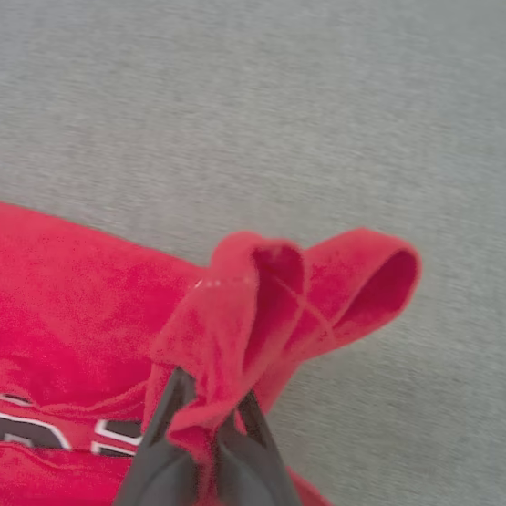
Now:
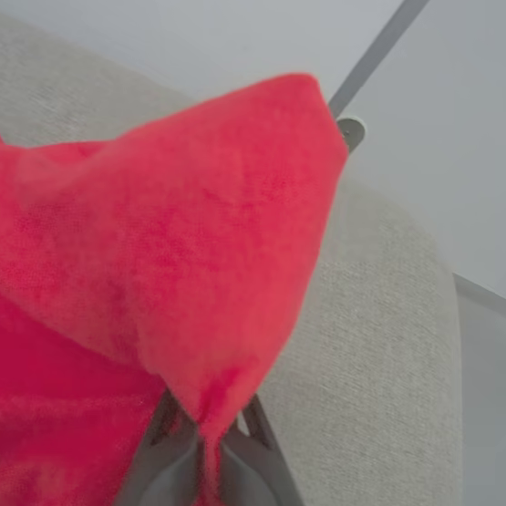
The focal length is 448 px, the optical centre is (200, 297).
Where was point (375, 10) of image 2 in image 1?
out of view
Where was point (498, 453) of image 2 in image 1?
out of view
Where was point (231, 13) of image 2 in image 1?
out of view
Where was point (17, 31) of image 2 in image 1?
out of view
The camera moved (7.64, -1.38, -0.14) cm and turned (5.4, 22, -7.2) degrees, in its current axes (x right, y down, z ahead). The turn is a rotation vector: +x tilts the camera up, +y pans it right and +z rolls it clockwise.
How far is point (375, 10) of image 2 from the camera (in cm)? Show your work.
In image 1: out of view, so can't triangulate
Depth by eye ≈ 39.2 cm
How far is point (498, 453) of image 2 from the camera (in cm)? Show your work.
In image 1: out of view, so can't triangulate
Depth by eye ≈ 68.4 cm
